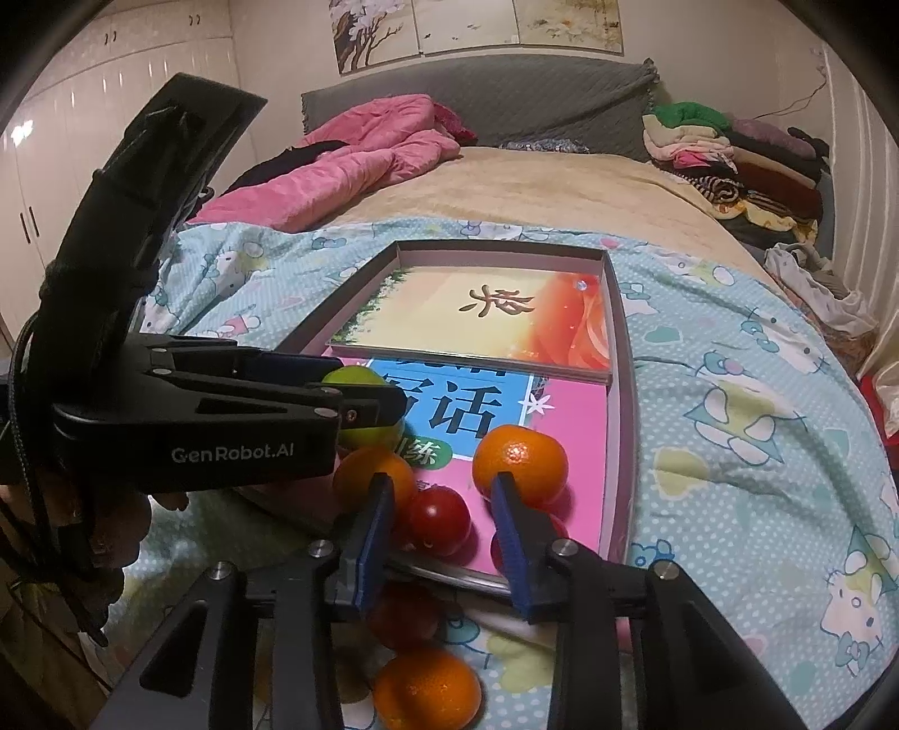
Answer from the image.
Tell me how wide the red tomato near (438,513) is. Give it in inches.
About 0.9 inches
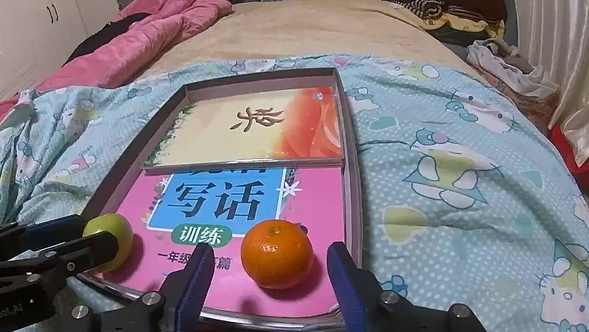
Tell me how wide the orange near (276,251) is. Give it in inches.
About 1.6 inches
